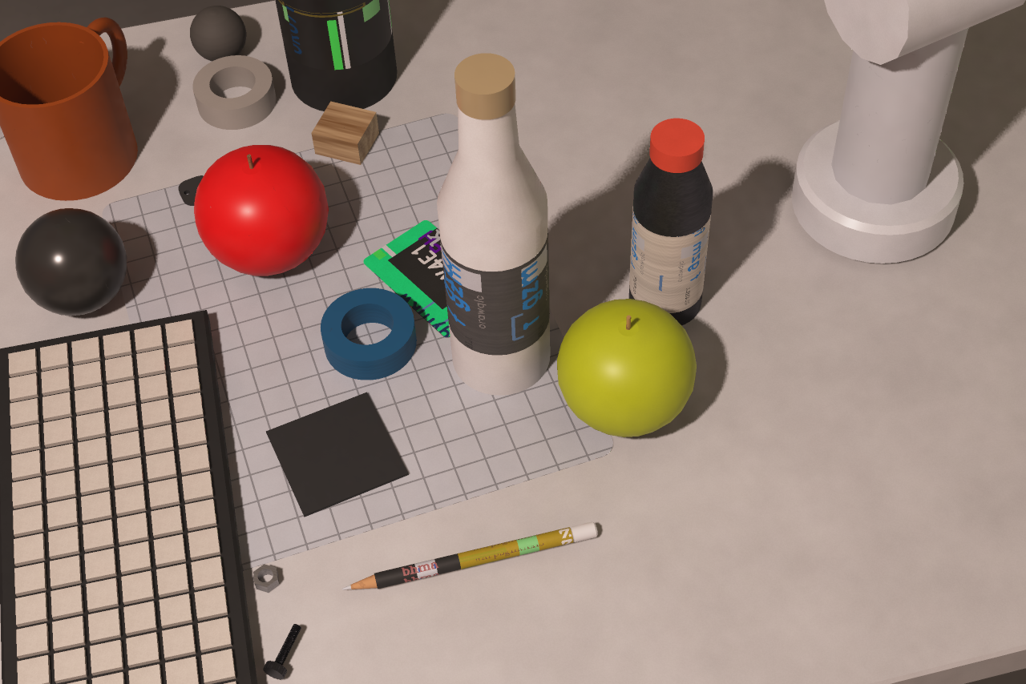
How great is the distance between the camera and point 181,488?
0.878 m

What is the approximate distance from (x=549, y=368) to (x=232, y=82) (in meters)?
0.337

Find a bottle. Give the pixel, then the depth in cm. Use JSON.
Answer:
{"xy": [672, 221], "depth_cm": 87.9}

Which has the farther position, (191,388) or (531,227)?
(191,388)

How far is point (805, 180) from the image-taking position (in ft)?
3.223

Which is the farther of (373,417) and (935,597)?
(373,417)

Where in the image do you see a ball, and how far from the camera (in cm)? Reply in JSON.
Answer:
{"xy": [70, 262], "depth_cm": 92.7}

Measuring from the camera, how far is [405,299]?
3.200 ft

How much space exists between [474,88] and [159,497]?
301 mm

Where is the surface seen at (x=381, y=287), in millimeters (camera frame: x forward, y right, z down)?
(983, -83, -35)

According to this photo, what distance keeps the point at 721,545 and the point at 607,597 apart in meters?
0.072

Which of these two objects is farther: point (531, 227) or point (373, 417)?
point (373, 417)

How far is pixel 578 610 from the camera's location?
0.840 meters

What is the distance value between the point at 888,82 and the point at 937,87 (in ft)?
0.094

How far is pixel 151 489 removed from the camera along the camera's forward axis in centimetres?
87.5

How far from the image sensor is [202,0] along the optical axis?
2.281 m

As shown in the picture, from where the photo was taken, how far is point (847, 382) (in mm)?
928

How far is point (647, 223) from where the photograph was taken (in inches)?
35.01

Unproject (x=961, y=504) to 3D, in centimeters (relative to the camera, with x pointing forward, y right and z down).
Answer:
(87.3, 25.3, 9.2)
